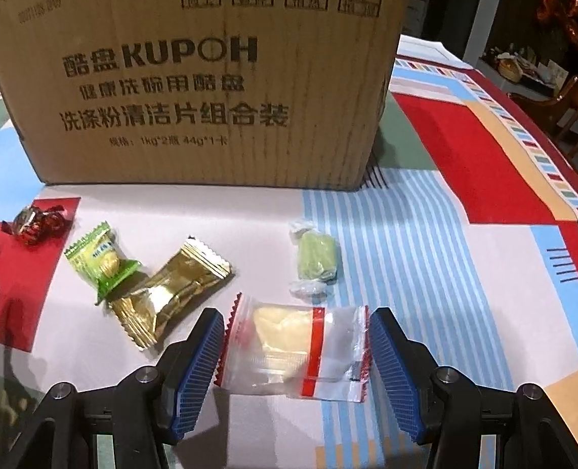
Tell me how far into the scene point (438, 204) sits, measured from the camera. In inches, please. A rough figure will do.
7

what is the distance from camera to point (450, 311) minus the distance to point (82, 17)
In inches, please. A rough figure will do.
2

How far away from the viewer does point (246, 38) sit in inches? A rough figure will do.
4

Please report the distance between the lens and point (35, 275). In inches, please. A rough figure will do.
5

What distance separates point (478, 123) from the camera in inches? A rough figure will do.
11

